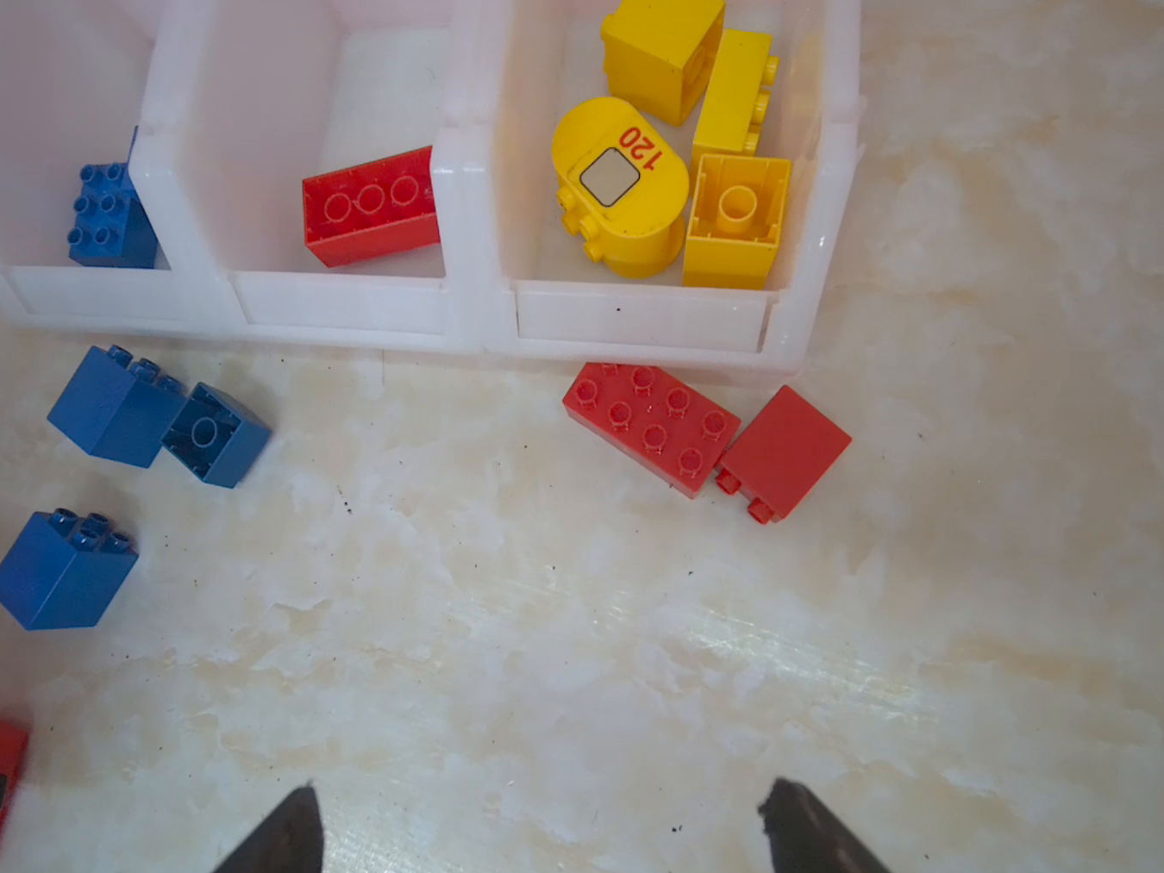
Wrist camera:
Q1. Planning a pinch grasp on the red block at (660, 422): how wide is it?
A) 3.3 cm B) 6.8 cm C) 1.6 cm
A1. A

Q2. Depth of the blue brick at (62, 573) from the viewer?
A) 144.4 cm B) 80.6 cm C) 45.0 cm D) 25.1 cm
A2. D

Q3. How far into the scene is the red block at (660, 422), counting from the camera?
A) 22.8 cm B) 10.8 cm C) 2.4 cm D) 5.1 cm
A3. A

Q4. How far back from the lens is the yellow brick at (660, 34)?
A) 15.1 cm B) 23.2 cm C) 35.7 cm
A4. B

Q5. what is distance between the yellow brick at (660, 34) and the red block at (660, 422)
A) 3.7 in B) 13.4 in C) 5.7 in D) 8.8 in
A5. C

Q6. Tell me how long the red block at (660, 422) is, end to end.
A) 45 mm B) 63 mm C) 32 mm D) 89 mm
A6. B

